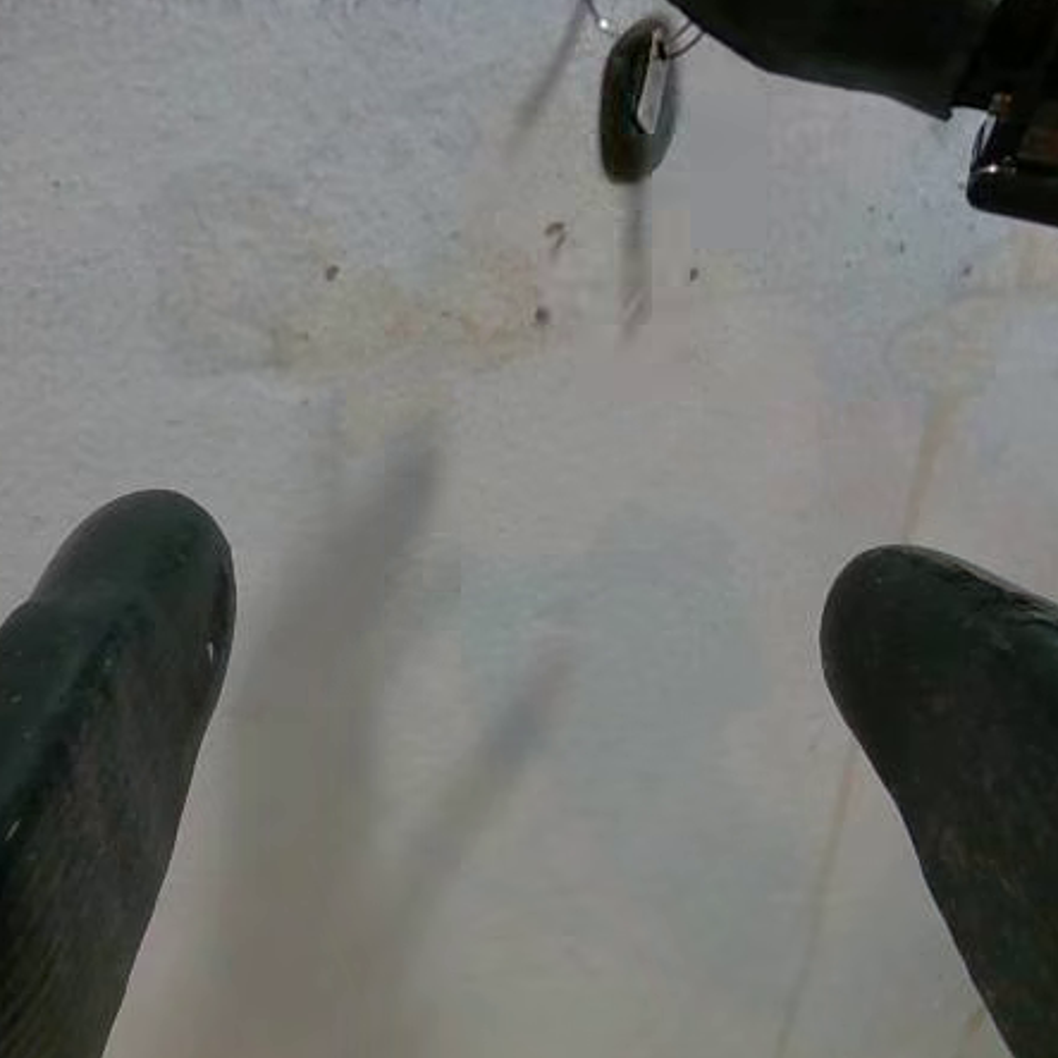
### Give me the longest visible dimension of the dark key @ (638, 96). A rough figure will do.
About 43 mm.

